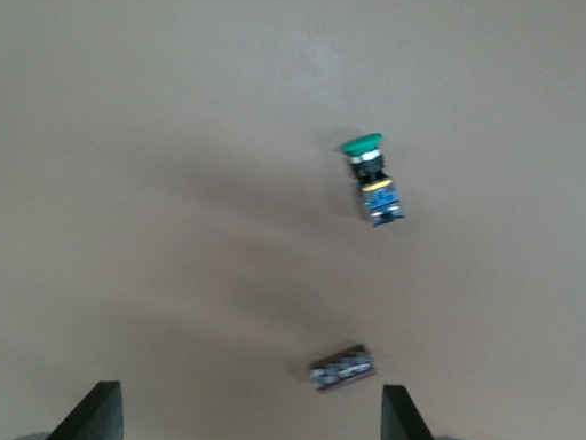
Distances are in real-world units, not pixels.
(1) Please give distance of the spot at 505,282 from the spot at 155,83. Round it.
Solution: The distance is about 39 cm.
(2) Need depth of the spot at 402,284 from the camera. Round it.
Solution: Roughly 44 cm.
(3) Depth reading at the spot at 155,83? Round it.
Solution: That's 40 cm.
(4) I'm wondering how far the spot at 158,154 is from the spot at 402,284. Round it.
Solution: Close to 27 cm.
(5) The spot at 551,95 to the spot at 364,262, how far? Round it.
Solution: That's roughly 23 cm.
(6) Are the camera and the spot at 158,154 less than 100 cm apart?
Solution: yes
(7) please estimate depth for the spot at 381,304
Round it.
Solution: About 45 cm.
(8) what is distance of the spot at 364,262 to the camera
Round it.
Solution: The depth is 44 cm.
